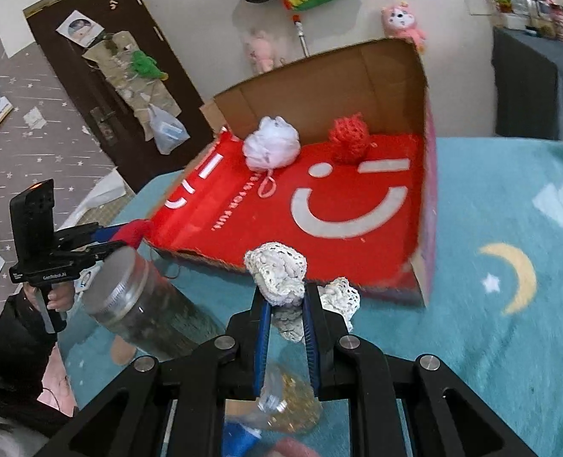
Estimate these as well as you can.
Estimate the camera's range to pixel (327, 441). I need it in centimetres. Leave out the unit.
12.9
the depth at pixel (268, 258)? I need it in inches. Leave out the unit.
4.7
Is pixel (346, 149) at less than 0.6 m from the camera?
yes
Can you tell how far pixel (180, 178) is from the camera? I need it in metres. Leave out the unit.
0.398
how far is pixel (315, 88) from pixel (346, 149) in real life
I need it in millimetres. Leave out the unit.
111
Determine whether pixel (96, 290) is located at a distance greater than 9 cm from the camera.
yes
